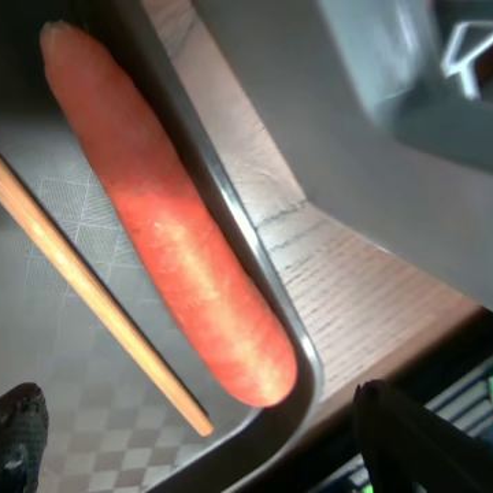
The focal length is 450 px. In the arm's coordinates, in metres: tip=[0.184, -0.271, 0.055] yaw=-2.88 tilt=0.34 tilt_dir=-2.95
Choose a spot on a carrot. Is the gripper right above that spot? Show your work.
Carrot: pixel (218, 307)
Going straight down, the gripper lands at: (137, 268)
Offset right in the picture ~ 0.020 m
Offset up in the picture ~ -0.004 m
Picture right, in the arm's axes = (cos(yaw), sin(yaw)) = (cos(-2.88), sin(-2.88)) = (-0.966, -0.259)
Picture up, in the arm's axes = (-sin(yaw), cos(yaw)) = (0.259, -0.966)
Move = offset right * picture right + offset up * picture up = 0.020 * (-0.966, -0.259) + (-0.004) * (0.259, -0.966) = (-0.020, -0.001) m
New position = tip + move = (0.184, -0.271) + (-0.020, -0.001) = (0.164, -0.272) m
Distance to move = sqrt((-0.020)**2 + (-0.001)**2) = 0.02002 m
Lined up (within 0.02 m)? 0.02002 >= 0.02, so no
